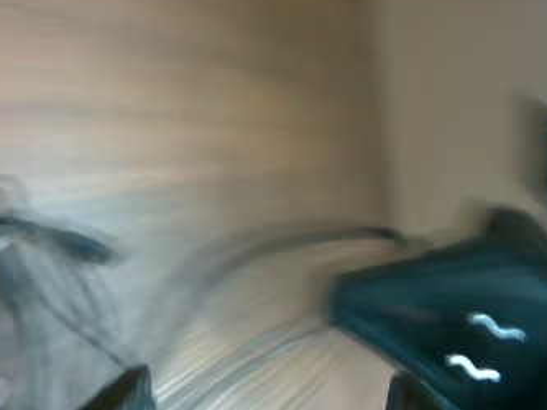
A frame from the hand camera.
Is pixel <460, 387> or is pixel <27, 391> the farther one from the camera? -> pixel <27, 391>
Tell me the distance from the camera to pixel <178, 63>. Answer in centimeters. Just the number. -> 41.6
How far does the camera sit from pixel <248, 128>, in centimeters? Just the number. -> 50.4
